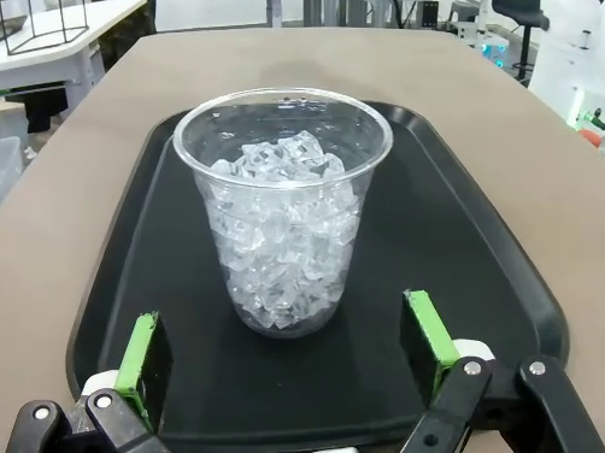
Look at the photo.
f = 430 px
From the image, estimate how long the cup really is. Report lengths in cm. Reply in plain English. In the real world, the longest dimension of the cup is about 11.1 centimeters.
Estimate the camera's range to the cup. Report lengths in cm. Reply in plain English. Measured from the camera, the cup is 16.6 centimeters away.
